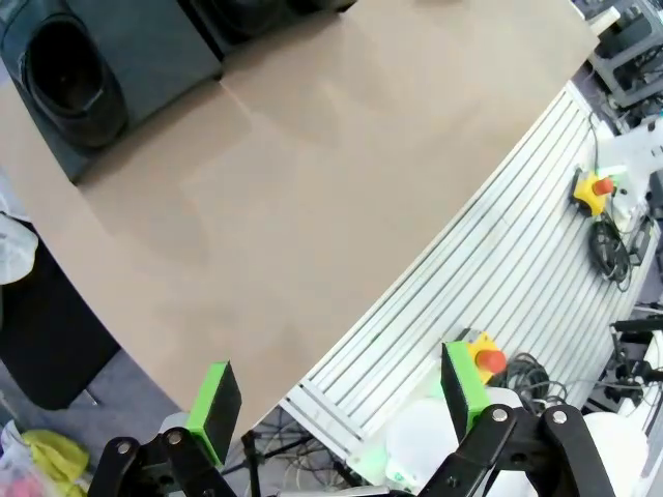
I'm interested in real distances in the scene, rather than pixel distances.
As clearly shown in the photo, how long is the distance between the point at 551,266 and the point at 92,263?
0.828 meters

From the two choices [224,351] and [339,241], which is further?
[339,241]

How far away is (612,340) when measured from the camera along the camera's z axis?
2.482ft

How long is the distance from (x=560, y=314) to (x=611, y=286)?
223 millimetres

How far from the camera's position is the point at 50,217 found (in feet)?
1.190

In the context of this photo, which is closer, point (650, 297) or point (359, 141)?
point (359, 141)

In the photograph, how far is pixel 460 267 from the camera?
659 millimetres

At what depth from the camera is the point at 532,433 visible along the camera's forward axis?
0.292ft

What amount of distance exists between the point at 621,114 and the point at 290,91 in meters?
2.746

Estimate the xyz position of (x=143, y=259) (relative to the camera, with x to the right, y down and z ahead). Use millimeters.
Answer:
(-222, 4, 394)

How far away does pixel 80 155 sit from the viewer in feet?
1.051

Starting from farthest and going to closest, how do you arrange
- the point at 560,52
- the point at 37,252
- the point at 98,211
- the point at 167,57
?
the point at 37,252 > the point at 560,52 > the point at 98,211 > the point at 167,57

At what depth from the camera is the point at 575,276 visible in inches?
29.21

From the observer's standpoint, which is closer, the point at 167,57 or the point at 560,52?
the point at 167,57

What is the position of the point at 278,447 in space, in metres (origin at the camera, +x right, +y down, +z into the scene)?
(-0.202, 0.670, 1.180)

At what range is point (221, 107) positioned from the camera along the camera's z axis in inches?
17.07

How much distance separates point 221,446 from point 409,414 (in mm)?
529

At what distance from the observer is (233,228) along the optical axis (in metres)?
0.426

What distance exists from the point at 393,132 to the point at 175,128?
28.7 cm

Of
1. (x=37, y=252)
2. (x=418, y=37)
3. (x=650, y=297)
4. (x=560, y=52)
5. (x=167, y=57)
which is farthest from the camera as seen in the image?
(x=650, y=297)

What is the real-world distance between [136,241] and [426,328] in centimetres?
47.7

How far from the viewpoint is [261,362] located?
420 millimetres

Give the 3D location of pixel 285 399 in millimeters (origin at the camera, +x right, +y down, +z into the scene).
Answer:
(-80, 227, 559)
